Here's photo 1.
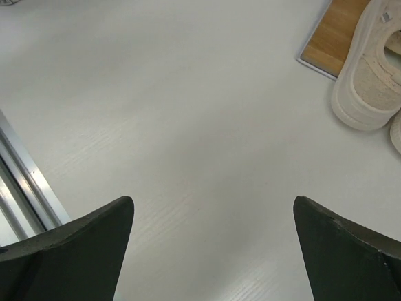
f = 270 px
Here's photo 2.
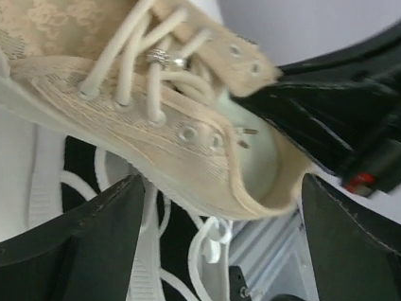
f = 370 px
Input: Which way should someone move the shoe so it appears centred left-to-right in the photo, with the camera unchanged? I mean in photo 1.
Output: left
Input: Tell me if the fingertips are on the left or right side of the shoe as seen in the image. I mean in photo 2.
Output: right
